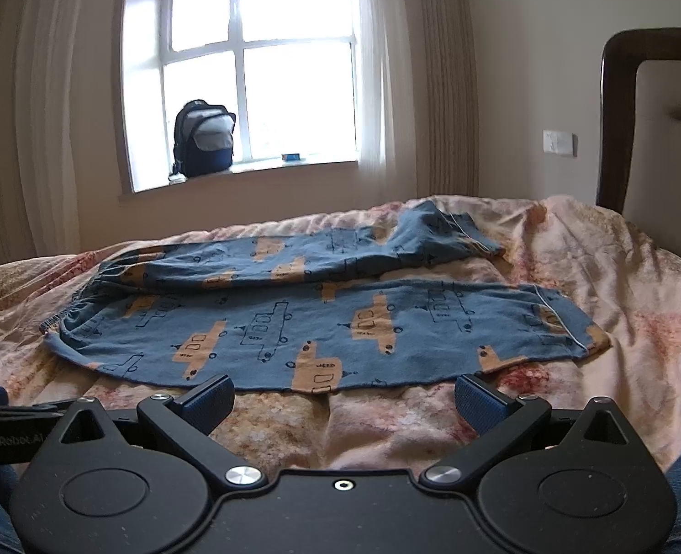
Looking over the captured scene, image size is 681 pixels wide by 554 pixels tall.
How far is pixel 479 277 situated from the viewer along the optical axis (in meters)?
0.390

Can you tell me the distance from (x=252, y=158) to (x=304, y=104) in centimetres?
53.4

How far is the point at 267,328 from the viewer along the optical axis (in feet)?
1.102

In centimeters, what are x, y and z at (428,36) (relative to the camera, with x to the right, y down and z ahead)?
(42.8, -120.7, 135.3)

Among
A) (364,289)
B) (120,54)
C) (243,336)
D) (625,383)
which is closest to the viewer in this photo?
(625,383)

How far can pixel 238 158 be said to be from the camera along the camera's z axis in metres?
2.221

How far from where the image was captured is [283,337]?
0.325m

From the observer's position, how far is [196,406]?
0.097 m

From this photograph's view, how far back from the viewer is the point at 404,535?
0.130 ft

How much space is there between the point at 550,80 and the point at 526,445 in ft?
4.714

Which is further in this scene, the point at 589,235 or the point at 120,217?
the point at 120,217

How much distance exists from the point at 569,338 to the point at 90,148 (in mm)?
2046

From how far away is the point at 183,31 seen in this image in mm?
1818

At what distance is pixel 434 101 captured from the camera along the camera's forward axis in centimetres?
148.9

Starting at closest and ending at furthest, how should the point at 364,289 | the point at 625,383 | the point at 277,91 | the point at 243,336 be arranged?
1. the point at 625,383
2. the point at 243,336
3. the point at 364,289
4. the point at 277,91

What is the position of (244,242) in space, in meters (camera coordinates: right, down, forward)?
(-0.149, -0.054, 0.516)

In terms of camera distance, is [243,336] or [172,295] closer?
[243,336]

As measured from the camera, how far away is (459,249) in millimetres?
434

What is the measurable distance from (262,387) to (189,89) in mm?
2477

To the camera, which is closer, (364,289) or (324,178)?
(364,289)

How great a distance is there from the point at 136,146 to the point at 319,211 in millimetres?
1120

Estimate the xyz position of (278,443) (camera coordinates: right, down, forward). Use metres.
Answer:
(-0.041, 0.108, 0.202)

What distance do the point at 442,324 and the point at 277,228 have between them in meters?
0.368
